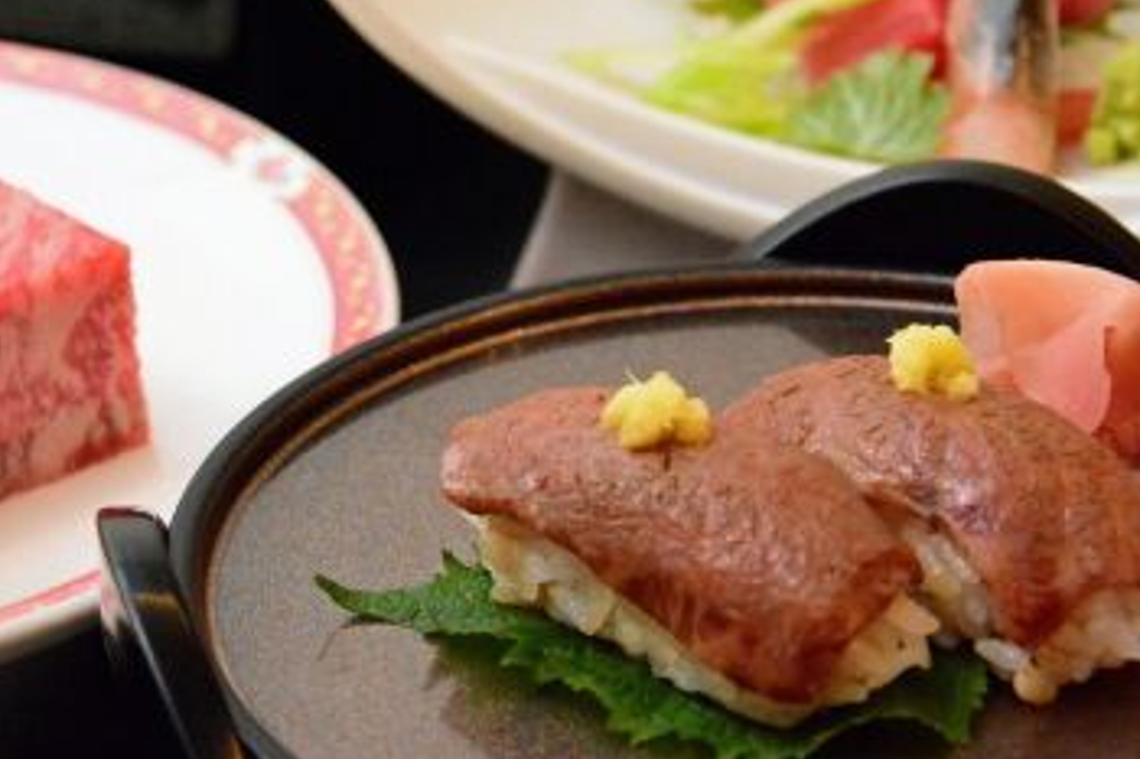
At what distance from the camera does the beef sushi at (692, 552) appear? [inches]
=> ~20.3 inches.
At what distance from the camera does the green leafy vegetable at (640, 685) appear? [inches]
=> ~20.4 inches.
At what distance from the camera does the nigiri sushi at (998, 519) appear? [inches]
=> ~20.3 inches.
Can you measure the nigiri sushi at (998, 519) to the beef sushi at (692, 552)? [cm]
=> ~3.7 centimetres.
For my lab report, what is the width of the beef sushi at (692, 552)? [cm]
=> ~3.1 centimetres.
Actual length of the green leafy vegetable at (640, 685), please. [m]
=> ~0.080 metres.
